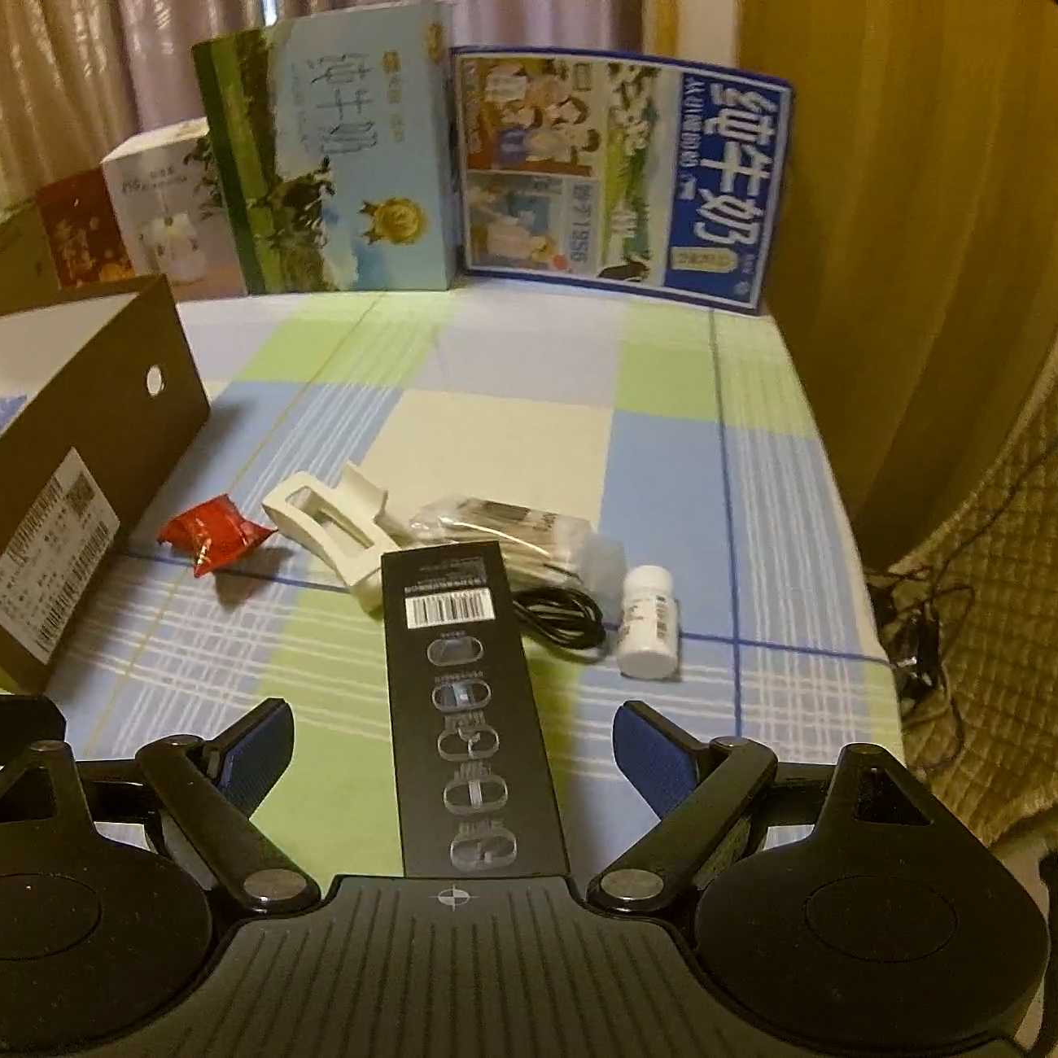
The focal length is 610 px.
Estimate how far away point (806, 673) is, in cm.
26.1
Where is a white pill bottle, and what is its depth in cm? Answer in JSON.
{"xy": [650, 618], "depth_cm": 26.0}
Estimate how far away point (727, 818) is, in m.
0.069
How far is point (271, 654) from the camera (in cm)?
29.0
